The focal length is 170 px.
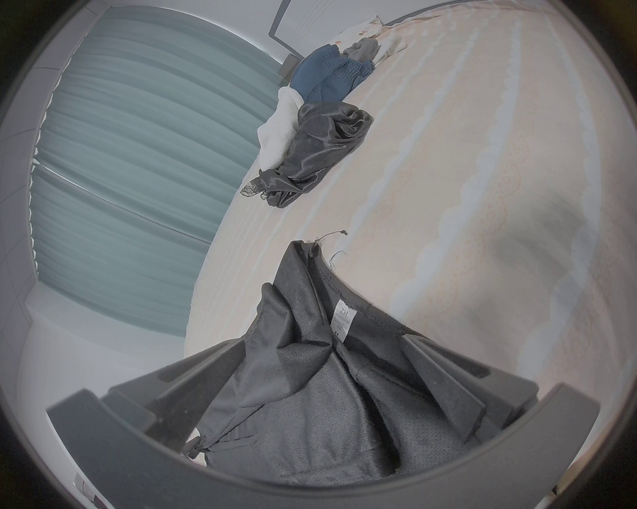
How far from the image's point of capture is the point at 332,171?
0.217 m

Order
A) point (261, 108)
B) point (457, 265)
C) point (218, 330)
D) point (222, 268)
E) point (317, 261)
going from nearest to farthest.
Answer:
point (457, 265)
point (317, 261)
point (218, 330)
point (222, 268)
point (261, 108)

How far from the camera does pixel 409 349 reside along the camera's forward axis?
7.4 cm

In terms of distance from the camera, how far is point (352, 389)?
3.51 inches

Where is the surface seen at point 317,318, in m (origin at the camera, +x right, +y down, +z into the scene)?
(-0.001, 0.051, 0.133)

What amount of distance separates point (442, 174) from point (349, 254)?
0.327 feet

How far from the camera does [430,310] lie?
8.7cm

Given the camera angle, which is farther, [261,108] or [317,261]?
[261,108]

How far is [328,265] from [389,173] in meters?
0.105

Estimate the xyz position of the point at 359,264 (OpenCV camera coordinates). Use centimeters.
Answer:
(3.4, 0.8, 13.8)

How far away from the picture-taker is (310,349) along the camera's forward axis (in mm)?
117

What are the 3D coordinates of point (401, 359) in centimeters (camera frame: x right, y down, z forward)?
(4.7, 5.9, 8.2)

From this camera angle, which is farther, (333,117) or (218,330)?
(218,330)

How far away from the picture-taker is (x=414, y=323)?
0.091 meters

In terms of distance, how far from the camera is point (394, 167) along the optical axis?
142 millimetres

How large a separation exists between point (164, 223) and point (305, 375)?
1.807 meters

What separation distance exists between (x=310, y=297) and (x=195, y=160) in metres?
1.605

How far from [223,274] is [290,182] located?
0.409m

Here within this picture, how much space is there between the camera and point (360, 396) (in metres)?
0.083

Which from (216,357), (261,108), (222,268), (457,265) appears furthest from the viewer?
(261,108)

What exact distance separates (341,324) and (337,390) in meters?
0.049

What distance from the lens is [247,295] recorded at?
0.290 metres

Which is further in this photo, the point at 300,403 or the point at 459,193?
the point at 300,403
